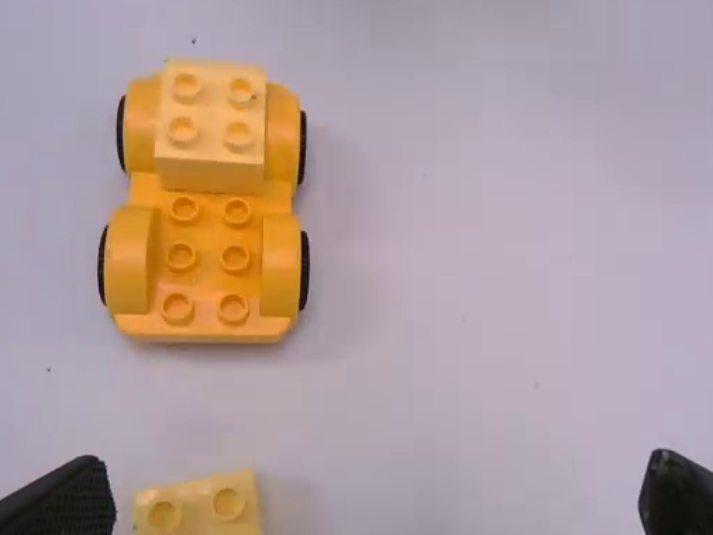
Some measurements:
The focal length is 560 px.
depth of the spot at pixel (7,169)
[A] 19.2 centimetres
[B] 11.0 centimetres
A
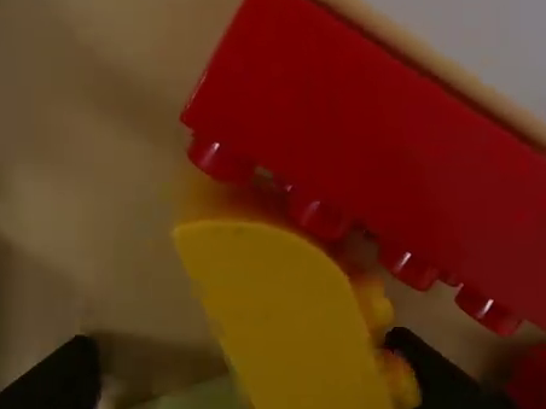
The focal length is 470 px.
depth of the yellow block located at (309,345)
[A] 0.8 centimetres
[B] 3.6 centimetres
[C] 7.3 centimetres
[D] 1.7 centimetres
C
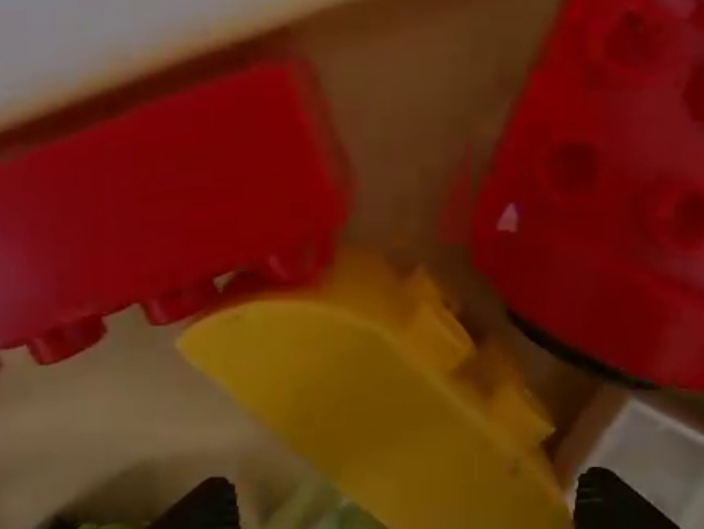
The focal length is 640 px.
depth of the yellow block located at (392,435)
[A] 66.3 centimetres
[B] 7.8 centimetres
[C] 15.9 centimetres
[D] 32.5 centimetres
B
